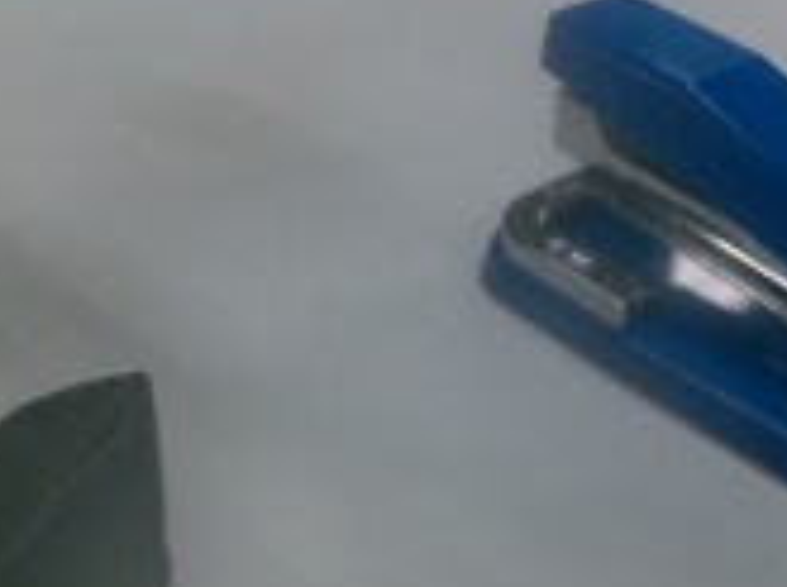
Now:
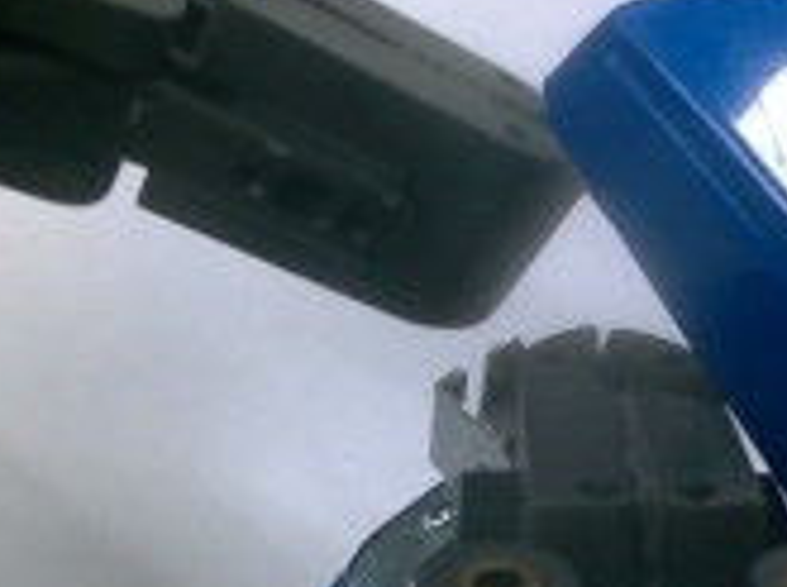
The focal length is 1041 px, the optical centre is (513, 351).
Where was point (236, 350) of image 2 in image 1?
[429, 143]
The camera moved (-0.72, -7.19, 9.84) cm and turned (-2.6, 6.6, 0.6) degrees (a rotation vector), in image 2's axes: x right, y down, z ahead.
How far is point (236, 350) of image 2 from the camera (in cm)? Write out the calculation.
Match in image 1: (429, 143)
Lens distortion: small
Without the rotation = (429, 143) rotated by (2.6, -6.6, -0.6) degrees = (303, 91)
Shift in y = 91 − 350 = -259 px
Pixels from centre = 91 − 351 = -260 px
Depth = (focal length × move down − pixels from centre × move ahead) ÷ shift = (1041 × (-7.19) − (-260) × 9.84) ÷ (-259) = (-7484.79 − (-2558.4)) ÷ (-259) = -4926.39 ÷ (-259) = 19.0 cm
